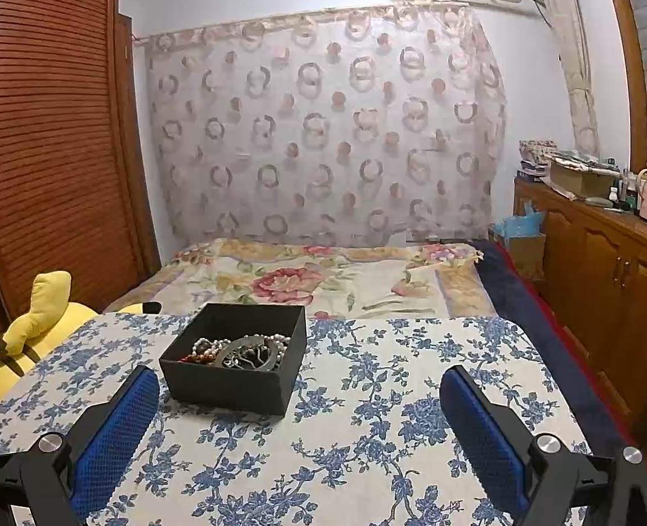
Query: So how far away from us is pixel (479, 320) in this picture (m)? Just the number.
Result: 0.45
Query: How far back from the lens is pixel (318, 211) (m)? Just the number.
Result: 2.21
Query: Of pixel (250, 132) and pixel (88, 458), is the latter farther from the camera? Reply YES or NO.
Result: NO
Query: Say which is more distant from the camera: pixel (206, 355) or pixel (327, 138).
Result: pixel (327, 138)
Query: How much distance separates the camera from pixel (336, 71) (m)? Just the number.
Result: 1.89
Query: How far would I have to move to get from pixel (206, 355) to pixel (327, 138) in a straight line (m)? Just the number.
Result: 1.90
